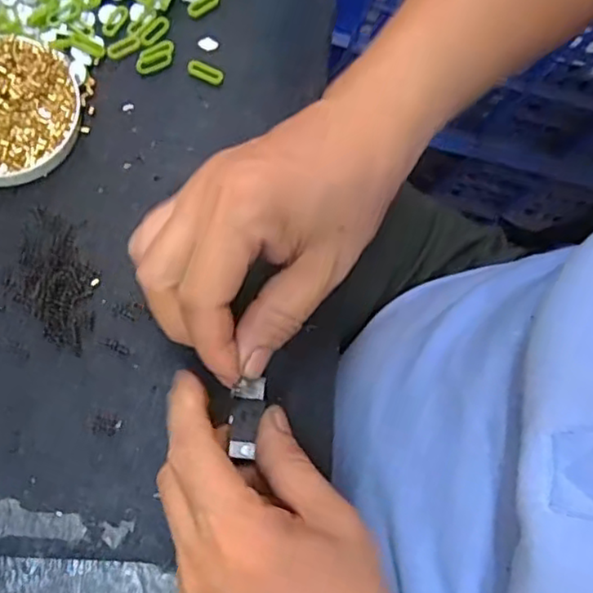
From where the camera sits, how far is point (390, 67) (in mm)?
254

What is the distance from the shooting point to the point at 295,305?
244 millimetres

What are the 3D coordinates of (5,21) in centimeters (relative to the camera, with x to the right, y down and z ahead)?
(-14.6, -13.7, 31.5)

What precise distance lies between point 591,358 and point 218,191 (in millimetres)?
137

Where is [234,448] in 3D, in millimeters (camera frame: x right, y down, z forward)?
(-26, 62, 257)

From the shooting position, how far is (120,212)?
0.31 meters

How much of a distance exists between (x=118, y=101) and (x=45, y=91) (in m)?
0.04

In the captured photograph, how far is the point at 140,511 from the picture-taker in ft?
0.87

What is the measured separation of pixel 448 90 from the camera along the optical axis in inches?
10.20

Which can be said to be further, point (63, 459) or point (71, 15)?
point (71, 15)

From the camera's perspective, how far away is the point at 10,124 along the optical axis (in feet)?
0.98

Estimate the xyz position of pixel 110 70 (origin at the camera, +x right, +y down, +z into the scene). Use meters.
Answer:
(-0.097, -0.115, 0.333)

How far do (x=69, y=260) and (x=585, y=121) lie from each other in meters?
0.48

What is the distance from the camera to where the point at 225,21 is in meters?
0.36

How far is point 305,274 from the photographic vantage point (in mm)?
242

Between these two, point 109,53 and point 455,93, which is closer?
point 455,93

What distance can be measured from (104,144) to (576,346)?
225mm

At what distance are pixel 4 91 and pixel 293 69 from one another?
0.14 metres

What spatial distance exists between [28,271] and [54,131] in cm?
7.1

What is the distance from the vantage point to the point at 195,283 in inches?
8.92
